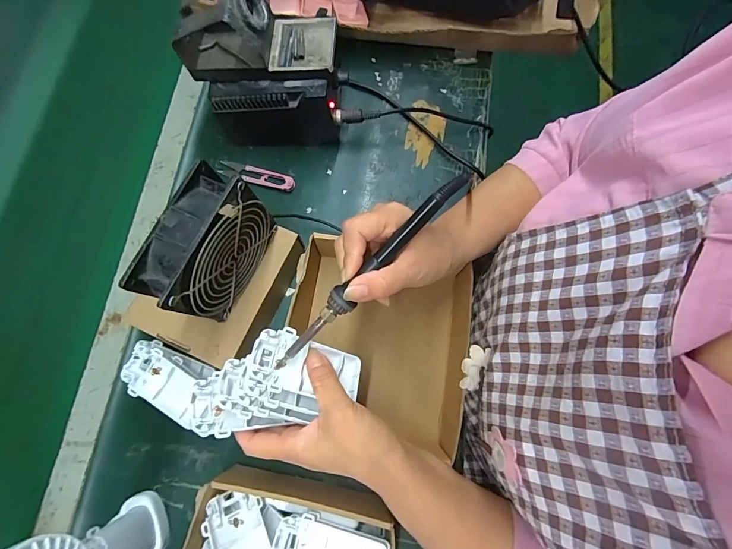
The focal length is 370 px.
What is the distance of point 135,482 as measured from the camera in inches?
15.49

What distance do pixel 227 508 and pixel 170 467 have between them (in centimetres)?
9.3

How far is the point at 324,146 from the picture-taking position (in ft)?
1.613

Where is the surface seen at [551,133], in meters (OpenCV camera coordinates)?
(0.191, -0.144, 0.376)

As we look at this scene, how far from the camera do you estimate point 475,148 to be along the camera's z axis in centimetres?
48.6

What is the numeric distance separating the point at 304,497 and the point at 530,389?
220 mm

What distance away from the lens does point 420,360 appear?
0.422m

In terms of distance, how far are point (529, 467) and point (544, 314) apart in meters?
0.104

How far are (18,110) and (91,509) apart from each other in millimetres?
619

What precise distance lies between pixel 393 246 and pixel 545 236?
11.8cm

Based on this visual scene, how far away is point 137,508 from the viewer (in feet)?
1.208

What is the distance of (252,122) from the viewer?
0.468m

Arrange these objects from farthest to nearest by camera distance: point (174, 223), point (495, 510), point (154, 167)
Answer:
point (154, 167) → point (495, 510) → point (174, 223)

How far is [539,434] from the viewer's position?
9.43 inches

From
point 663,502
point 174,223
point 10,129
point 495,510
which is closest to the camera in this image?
point 663,502

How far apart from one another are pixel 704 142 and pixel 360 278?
8.62 inches

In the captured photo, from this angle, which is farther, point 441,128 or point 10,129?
point 10,129

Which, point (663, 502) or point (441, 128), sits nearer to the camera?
point (663, 502)

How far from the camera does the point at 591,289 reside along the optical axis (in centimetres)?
23.8

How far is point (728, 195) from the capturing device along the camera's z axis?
0.556 ft

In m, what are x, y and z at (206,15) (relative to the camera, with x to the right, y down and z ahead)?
(-0.152, -0.247, 0.349)

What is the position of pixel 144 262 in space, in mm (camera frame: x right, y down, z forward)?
(-175, -9, 288)

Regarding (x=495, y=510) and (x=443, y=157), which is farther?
(x=443, y=157)
